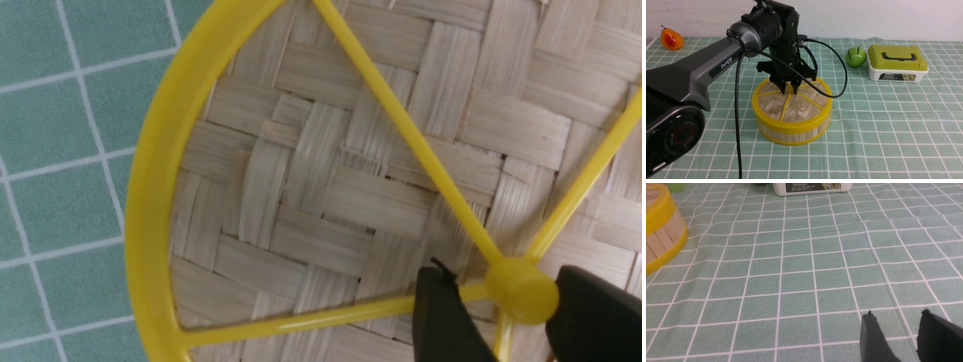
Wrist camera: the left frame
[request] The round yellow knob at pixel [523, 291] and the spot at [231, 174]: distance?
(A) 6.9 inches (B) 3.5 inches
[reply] (B) 3.5 inches
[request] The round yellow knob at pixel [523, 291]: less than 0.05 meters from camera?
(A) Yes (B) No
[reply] (B) No
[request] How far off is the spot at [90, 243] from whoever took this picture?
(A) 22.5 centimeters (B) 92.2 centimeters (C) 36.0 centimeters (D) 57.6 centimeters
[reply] (A) 22.5 centimeters
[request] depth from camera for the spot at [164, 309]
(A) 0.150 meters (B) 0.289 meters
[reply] (A) 0.150 meters
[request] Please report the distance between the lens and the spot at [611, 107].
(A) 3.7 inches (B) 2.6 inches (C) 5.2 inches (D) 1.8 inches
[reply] (C) 5.2 inches
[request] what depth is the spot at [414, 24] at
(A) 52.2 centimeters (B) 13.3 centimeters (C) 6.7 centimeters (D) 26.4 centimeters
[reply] (B) 13.3 centimeters
